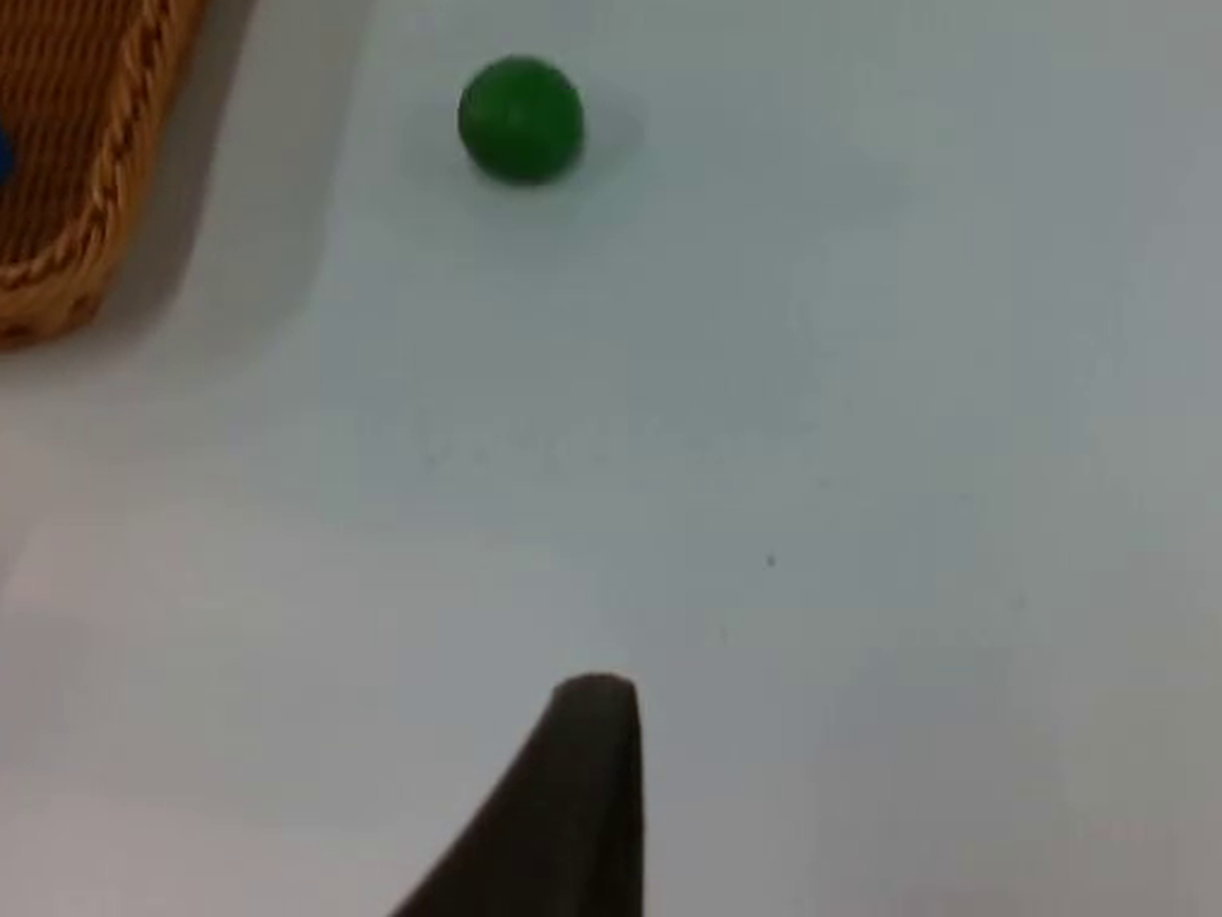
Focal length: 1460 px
Q: The green ball near (520, 109) — how wide is it in reality?
A: 4.3 cm.
